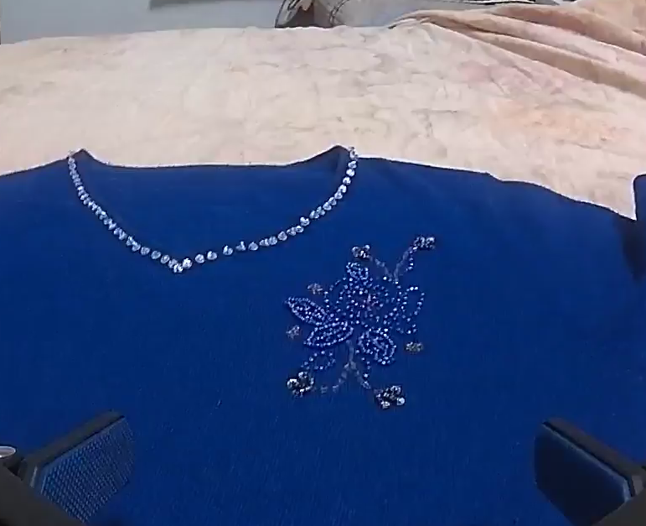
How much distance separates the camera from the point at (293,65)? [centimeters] Maybe 60.2cm.
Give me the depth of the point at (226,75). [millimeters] Looks like 575mm.
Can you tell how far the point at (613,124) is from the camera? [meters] 0.454m.
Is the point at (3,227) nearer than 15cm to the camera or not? no
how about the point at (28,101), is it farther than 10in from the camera yes
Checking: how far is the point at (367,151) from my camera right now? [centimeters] The point at (367,151) sits about 41.3cm away.
